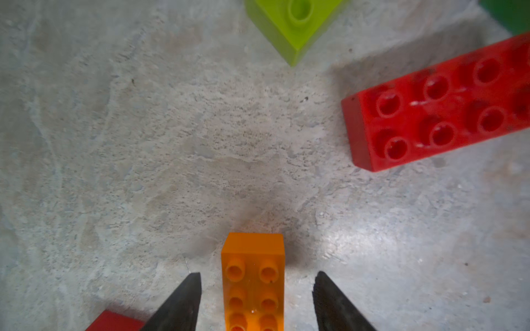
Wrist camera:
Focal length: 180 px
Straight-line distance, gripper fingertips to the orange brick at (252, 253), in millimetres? 17 mm.
